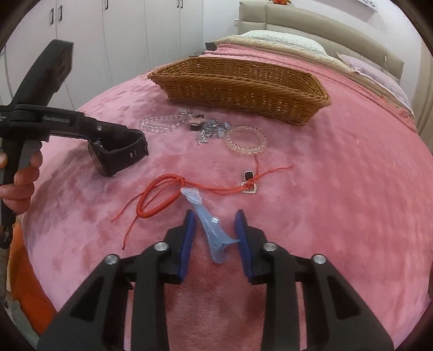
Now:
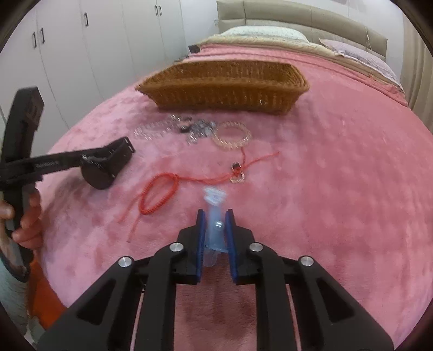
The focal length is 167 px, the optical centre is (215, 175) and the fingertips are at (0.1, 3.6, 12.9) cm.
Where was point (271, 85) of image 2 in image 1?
[293, 93]
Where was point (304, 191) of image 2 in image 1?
[316, 210]
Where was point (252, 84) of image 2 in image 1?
[273, 89]
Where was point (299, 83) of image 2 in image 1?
[321, 95]
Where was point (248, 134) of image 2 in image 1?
[263, 141]
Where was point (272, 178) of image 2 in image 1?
[285, 193]
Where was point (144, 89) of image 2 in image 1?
[157, 79]
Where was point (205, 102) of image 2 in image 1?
[220, 101]
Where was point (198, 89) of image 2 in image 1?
[214, 86]
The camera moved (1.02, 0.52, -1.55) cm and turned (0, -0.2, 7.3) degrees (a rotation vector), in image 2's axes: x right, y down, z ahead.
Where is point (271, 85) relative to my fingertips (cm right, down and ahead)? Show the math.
Match in image 1: (293, 93)
Lens distortion: too large to triangulate
Estimated depth ~ 18.3 cm
Right of the camera ~ 7.1 cm
Down from the camera ~ -11.6 cm
Offset = (right, down, depth) - fingertips = (7.1, -11.6, 18.3) - (0.1, 3.6, 12.9) = (7.0, -15.2, 5.4) cm
Between the fingers? no
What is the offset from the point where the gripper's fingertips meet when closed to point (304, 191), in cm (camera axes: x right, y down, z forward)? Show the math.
Match in image 1: (316, 210)
Lens distortion: too large to triangulate
Estimated depth ~ 14.5 cm
Right of the camera ~ 8.5 cm
Down from the camera ~ 1.5 cm
Offset = (right, down, depth) - fingertips = (8.5, 1.5, 14.5) - (0.1, 3.6, 12.9) = (8.4, -2.1, 1.6) cm
Between the fingers? no
